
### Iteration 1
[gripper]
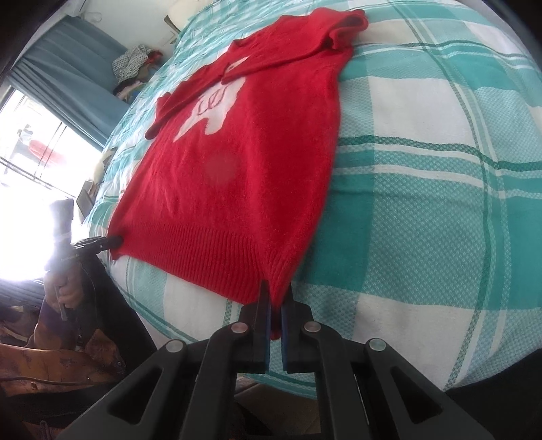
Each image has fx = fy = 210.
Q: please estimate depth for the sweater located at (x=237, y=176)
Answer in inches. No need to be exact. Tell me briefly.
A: Maybe 6in.
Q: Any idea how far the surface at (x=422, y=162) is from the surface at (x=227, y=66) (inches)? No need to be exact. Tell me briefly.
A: Looks like 14in.
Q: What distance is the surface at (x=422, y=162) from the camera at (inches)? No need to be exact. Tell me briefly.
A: About 4in.

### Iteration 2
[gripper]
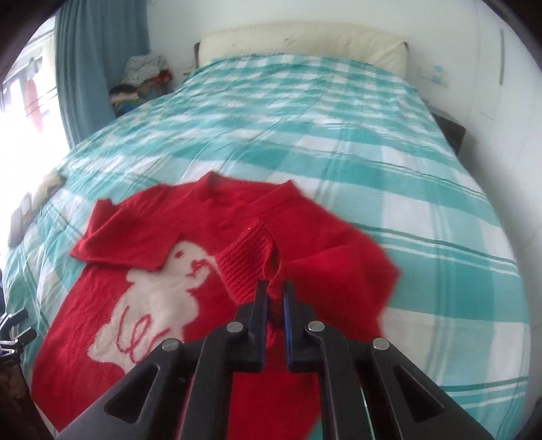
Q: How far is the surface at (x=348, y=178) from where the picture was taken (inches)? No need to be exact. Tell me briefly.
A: 12in or so.

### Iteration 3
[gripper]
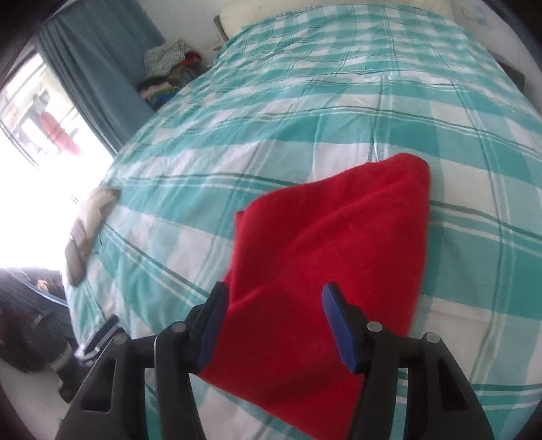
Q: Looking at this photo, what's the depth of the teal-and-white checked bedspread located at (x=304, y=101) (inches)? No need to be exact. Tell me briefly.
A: Depth: 14in.
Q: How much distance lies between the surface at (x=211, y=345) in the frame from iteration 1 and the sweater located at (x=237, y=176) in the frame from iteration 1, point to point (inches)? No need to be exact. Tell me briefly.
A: 5in
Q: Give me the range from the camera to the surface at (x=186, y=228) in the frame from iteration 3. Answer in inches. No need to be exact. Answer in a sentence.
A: The surface at (x=186, y=228) in the frame from iteration 3 sits about 12in away.
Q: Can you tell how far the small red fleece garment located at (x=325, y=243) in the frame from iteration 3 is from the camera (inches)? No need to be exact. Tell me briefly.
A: 7in.
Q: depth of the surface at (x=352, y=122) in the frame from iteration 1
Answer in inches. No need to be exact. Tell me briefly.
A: Roughly 5in.
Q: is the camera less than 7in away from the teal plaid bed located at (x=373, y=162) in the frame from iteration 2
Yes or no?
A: no
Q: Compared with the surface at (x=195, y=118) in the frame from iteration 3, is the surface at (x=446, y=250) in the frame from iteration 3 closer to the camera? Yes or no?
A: yes
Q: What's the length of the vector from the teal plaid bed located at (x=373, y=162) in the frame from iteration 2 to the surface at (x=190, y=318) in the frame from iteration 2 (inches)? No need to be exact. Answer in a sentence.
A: That's roughly 14in.
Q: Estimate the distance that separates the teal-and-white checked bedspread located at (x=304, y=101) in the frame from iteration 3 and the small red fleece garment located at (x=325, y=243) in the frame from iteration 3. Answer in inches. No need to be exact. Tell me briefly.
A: Just about 13in.
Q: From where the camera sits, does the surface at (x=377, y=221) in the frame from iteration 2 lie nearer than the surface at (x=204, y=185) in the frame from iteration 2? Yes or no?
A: yes
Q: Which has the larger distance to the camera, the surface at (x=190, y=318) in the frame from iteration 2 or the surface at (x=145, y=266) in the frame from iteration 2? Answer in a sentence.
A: The surface at (x=145, y=266) in the frame from iteration 2 is further away.
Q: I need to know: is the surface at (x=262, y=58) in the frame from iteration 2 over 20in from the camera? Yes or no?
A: yes
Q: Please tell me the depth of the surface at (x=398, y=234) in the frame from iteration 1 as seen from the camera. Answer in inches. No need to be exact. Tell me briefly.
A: About 4in.
